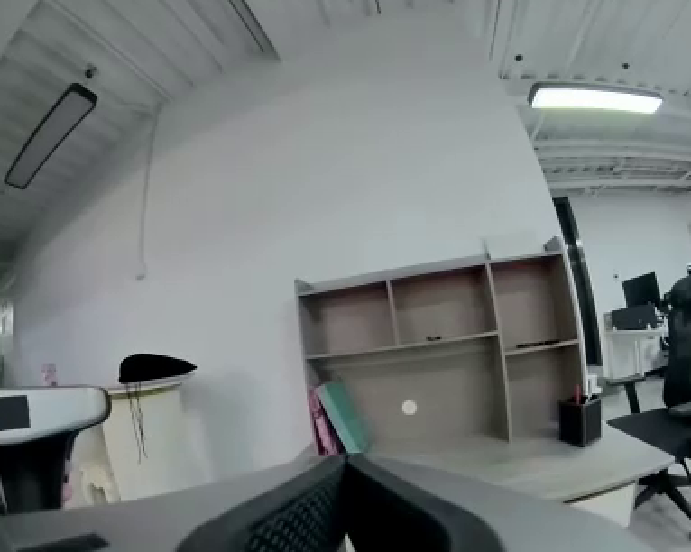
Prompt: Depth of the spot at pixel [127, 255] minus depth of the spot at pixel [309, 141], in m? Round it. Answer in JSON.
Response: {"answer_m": 0.2}

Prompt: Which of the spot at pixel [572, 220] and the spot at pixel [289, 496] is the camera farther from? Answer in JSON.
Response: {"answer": "spot at pixel [572, 220]"}

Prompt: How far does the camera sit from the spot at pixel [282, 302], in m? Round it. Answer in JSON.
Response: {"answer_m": 1.1}

